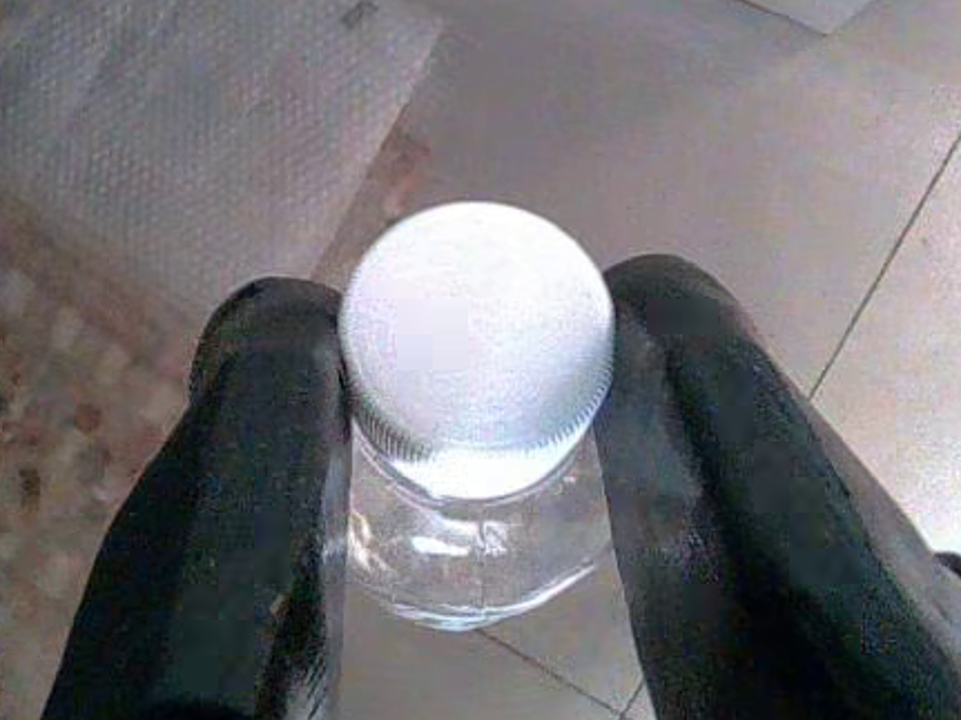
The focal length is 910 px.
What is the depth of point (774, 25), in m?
0.622
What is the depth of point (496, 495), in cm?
9.2
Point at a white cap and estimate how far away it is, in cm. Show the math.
Pixel: (478, 313)
Edges: (476, 203), (476, 498)
Span in pixels = 498 - 203 = 295 px
Actual span ≈ 3.0 cm
Distance from the camera = focal length * actual span / span in pixels = 910 * 3.0 / 295 = 9.3 cm
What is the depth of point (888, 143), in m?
0.609
